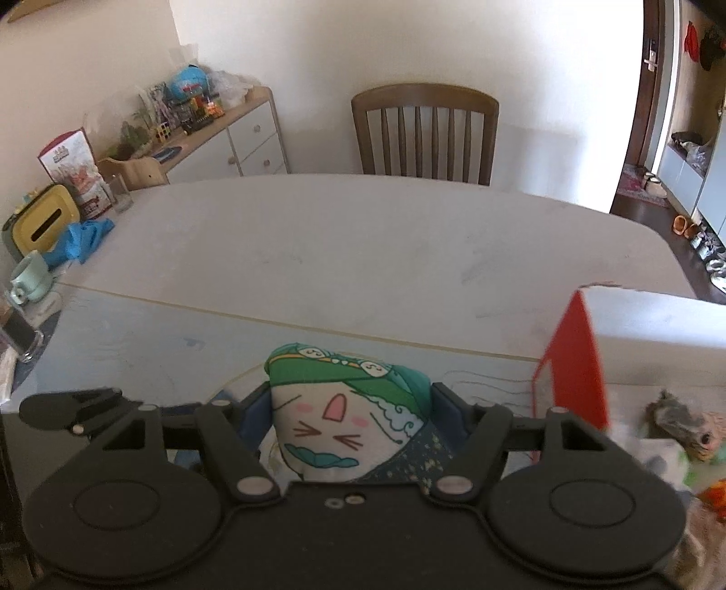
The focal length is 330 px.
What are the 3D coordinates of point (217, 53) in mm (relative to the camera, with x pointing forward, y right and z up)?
(907, -508, 945)

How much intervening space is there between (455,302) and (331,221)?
0.668 ft

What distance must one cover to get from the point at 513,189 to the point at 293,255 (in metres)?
1.02

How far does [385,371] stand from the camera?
0.417ft

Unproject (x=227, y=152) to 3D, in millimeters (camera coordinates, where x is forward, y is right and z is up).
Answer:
(867, -375, 459)

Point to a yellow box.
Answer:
(41, 223)

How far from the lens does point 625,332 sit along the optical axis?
18.6 cm

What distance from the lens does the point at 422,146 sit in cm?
101.1

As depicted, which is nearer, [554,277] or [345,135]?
[554,277]

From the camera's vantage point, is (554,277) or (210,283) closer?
(554,277)

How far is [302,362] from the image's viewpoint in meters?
0.13

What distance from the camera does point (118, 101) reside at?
671mm

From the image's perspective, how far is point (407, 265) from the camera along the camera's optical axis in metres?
0.36

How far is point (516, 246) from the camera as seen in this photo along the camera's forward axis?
0.37m

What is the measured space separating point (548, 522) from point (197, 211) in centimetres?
59.8

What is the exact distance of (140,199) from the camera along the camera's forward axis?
0.61 meters

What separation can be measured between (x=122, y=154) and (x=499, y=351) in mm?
1013

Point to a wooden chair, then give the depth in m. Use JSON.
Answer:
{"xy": [425, 96], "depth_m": 0.858}

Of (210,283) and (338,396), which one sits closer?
(338,396)
